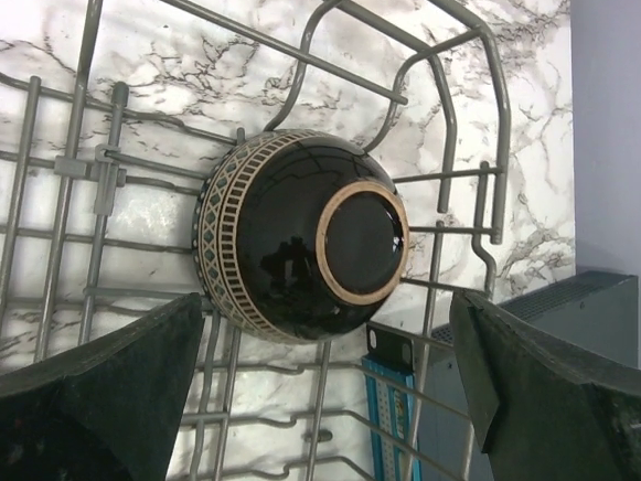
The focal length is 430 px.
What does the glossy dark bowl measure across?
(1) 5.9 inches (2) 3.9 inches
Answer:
(2)
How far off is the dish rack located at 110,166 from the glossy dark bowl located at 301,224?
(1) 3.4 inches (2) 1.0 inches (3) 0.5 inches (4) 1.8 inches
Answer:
(1)
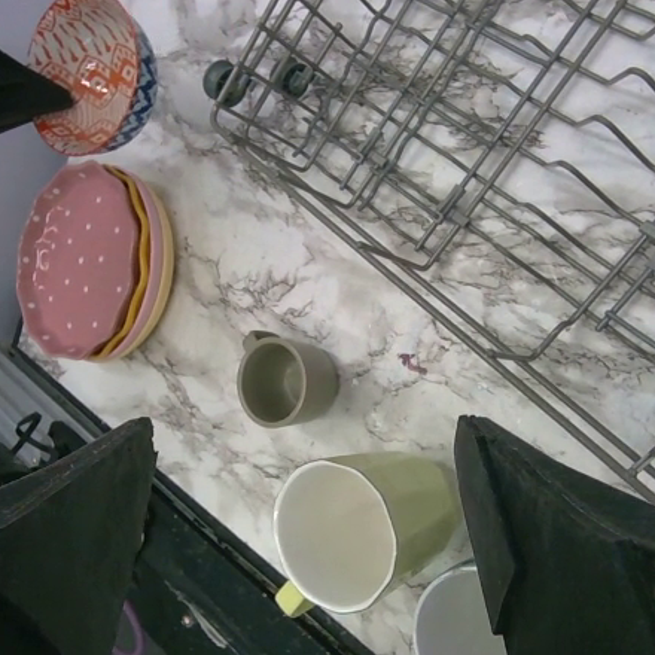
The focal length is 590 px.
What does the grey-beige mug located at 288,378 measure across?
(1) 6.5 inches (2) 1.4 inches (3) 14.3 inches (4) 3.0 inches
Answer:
(4)
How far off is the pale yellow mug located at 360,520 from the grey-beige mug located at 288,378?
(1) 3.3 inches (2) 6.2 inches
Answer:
(2)
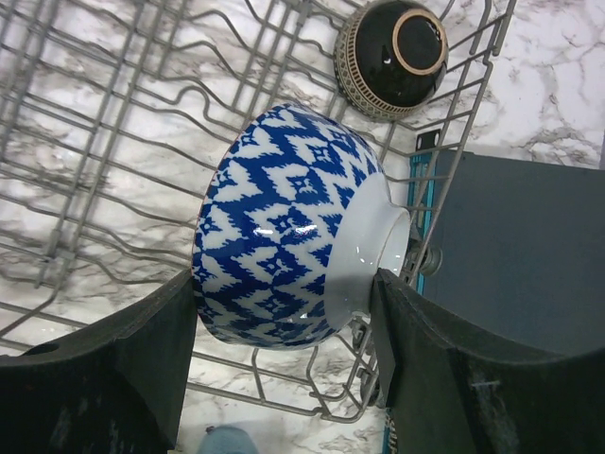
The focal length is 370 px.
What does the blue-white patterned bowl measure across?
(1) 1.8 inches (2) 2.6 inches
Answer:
(2)
